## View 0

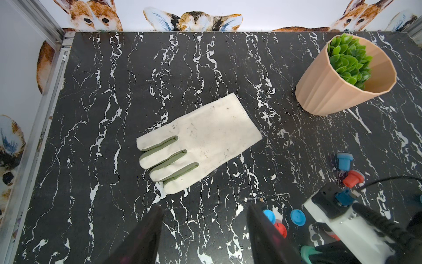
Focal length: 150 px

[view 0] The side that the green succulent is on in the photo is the right.
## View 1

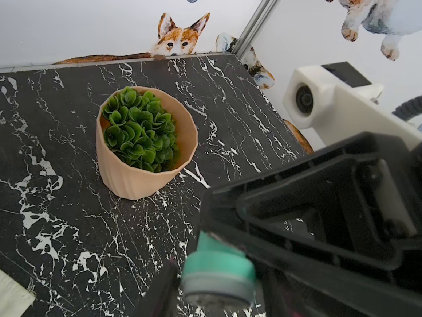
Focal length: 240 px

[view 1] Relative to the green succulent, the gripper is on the right.
